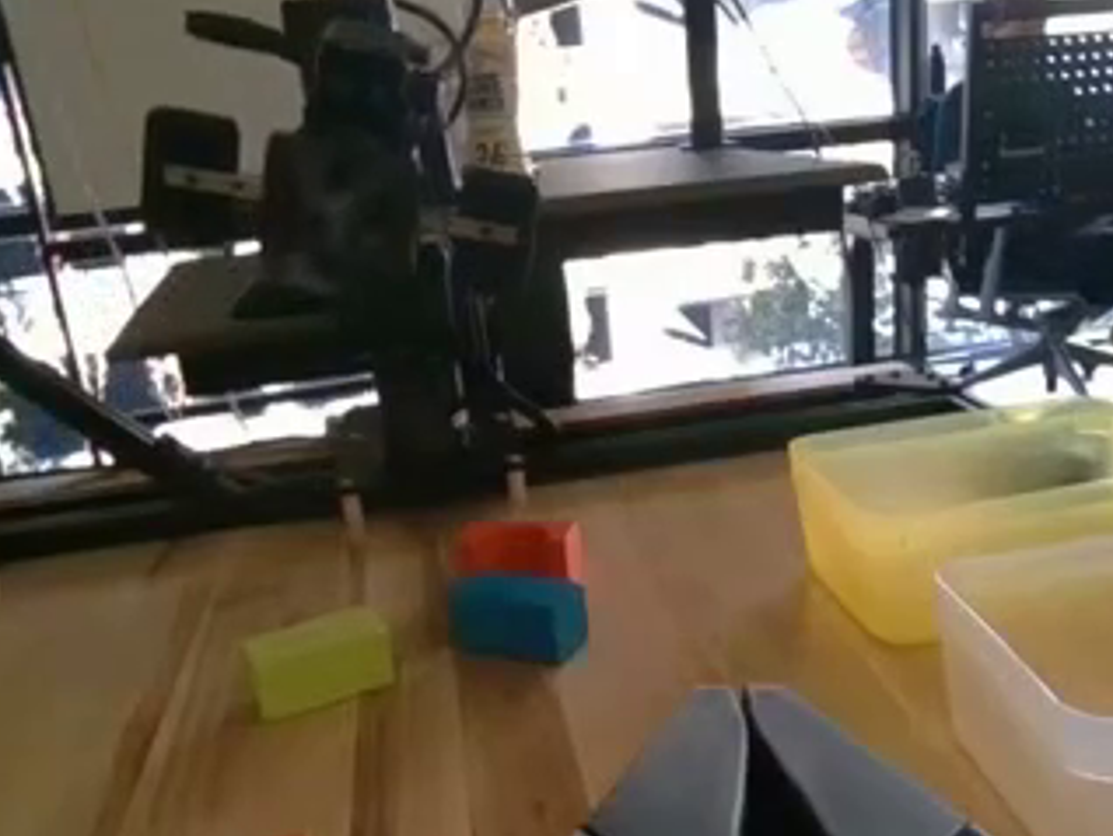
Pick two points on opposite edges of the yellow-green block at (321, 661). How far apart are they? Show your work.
Real span ≈ 6.3 cm
Edges: (249, 683), (390, 641)
Span in the image = √((390 - 249)² + (683 - 641)²) = 147 px
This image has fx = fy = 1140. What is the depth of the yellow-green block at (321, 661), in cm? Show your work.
Depth = focal length · real span / span in the image = 1140 · 6.3 / 147 = 48.9 cm
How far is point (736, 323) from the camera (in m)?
3.05
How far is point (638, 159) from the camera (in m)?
1.32
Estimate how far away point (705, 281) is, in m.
3.01
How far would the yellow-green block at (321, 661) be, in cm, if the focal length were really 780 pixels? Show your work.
Depth = focal length · real span / span in the image = 780 · 6.3 / 147 = 33.4 cm
